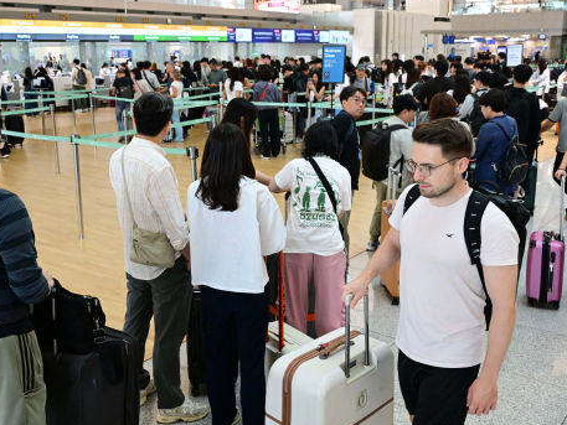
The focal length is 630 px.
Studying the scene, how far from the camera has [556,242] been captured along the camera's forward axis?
462 cm

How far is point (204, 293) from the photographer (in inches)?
110

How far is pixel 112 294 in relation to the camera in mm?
4911

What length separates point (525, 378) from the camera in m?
3.62

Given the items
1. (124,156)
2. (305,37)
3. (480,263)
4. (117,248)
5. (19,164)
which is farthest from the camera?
(305,37)

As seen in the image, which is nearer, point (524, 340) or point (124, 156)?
point (124, 156)

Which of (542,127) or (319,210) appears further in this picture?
(542,127)

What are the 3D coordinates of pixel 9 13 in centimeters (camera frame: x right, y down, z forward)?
(-660, -480, 1514)

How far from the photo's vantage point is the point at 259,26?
886 inches

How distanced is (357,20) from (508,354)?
24868 mm

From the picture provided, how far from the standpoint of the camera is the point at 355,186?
16.0 ft

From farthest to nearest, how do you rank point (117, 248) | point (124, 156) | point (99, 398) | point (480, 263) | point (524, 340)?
1. point (117, 248)
2. point (524, 340)
3. point (124, 156)
4. point (99, 398)
5. point (480, 263)

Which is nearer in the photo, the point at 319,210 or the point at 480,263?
the point at 480,263

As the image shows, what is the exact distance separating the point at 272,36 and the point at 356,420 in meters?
21.9

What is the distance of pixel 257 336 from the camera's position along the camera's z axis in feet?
9.00

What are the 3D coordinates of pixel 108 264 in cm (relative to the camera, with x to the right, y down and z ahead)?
(-156, 47, 563)

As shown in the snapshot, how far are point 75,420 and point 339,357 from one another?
3.48 feet

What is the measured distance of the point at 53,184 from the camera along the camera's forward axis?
29.3 ft

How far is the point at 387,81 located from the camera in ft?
42.9

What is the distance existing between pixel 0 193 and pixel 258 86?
8.97 meters

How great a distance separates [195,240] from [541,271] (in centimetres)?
291

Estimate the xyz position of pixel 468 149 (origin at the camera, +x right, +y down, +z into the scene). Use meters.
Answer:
(0.60, -0.20, 2.04)

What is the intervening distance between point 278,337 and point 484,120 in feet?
14.0
